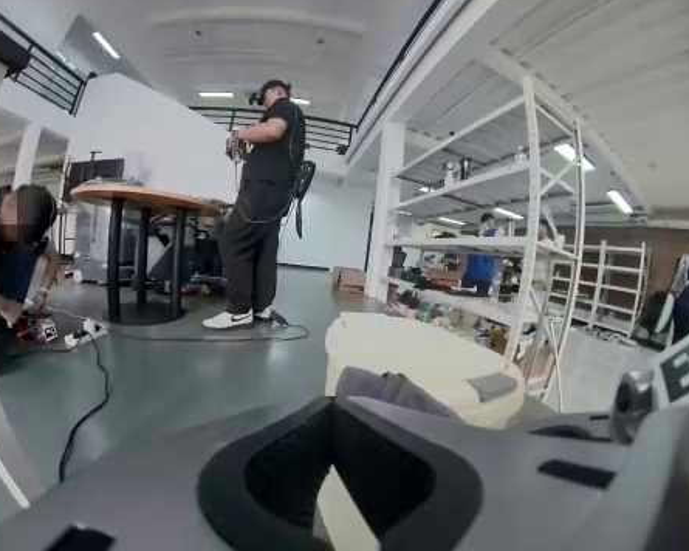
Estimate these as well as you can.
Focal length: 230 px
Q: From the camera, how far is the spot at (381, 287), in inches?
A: ~113 inches.
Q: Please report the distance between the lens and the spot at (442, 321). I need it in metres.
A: ~2.23 metres.
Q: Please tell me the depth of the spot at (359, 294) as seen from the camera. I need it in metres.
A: ~3.04 metres.
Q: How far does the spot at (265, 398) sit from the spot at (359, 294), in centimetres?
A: ~238 centimetres.
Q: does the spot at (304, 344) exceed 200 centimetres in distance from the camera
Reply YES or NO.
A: NO.
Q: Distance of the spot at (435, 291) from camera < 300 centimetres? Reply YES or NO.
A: YES.
